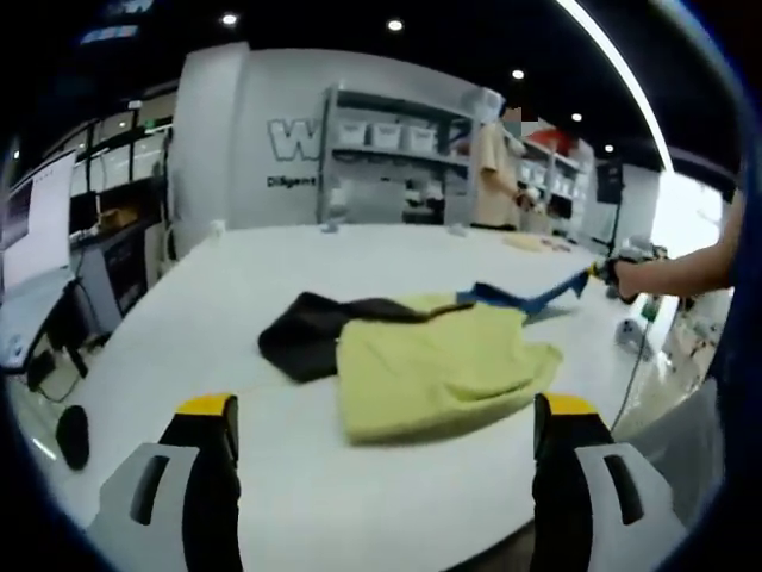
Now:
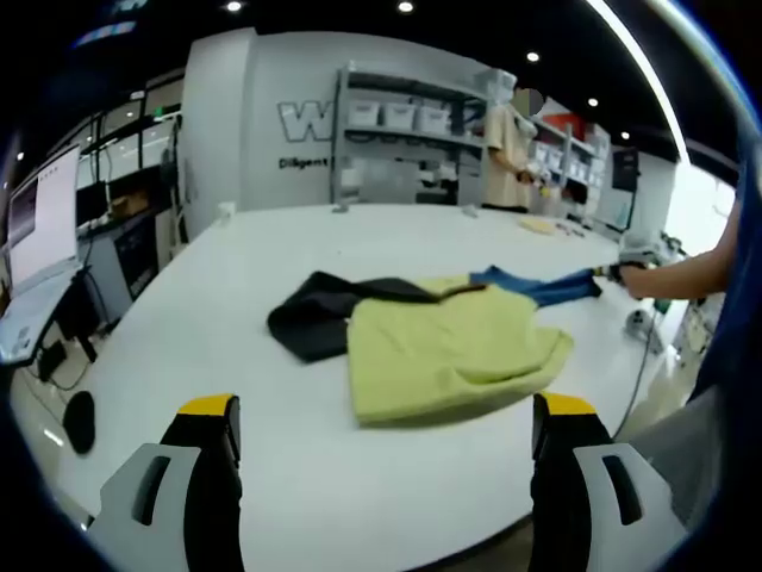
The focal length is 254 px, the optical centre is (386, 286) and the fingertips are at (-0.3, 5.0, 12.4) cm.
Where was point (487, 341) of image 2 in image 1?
[475, 358]
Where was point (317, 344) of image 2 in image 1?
[307, 364]
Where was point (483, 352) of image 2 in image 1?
[472, 368]
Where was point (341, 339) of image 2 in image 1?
[331, 358]
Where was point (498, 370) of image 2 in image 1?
[487, 386]
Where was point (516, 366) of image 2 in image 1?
[505, 382]
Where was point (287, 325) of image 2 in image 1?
[278, 346]
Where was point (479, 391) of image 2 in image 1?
[468, 408]
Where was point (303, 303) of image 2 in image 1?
[292, 323]
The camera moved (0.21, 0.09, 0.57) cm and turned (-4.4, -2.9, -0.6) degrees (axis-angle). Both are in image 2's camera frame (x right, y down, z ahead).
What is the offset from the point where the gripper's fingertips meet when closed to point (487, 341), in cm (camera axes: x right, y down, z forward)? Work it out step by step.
In image 1: (475, 358)
Lens distortion: small
Without the rotation = (475, 358) rotated by (4.4, 2.9, 0.6) degrees = (487, 339)
Parallax in y = 339 − 341 = -2 px, too small to triangulate
Estimated depth ≈ 34.0 cm
Right of the camera ≈ 14.6 cm
Down from the camera ≈ 8.0 cm
From the fingertips = (right, down, depth) − fingertips = (14.6, 8.0, 34.0) − (-0.3, 5.0, 12.4) = (14.9, 3.0, 21.6) cm
Between the fingers? no
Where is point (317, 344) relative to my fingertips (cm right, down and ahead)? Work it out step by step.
In image 1: (307, 364)
Lens distortion: small
Without the rotation = (307, 364) rotated by (4.4, 2.9, 0.6) degrees = (322, 341)
Parallax in x = 322 − 317 = 5 px, too small to triangulate
Estimated depth ≈ 31.2 cm
Right of the camera ≈ -8.9 cm
Down from the camera ≈ 7.5 cm
From the fingertips = (right, down, depth) − fingertips = (-8.9, 7.5, 31.2) − (-0.3, 5.0, 12.4) = (-8.6, 2.5, 18.8) cm
Between the fingers? no
